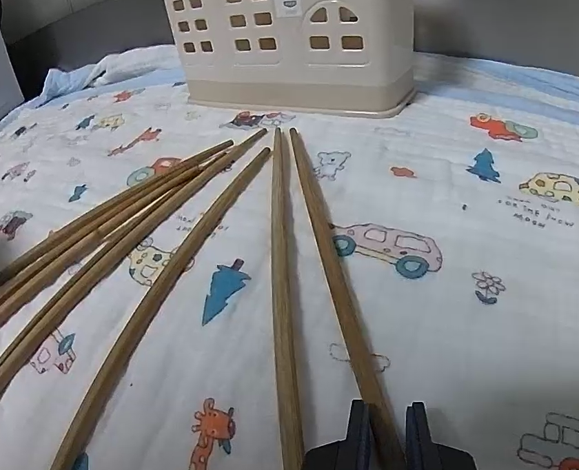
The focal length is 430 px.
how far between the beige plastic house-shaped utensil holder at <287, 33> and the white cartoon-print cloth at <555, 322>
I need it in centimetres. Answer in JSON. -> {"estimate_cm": 24}
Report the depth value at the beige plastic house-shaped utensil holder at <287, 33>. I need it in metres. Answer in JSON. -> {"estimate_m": 0.27}
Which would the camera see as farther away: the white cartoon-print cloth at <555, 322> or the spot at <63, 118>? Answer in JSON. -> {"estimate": "spot at <63, 118>"}
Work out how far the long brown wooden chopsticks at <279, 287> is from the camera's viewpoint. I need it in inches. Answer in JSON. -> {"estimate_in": 7}
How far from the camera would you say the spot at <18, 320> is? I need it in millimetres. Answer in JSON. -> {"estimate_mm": 197}
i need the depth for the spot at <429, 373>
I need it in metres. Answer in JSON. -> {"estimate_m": 0.13}
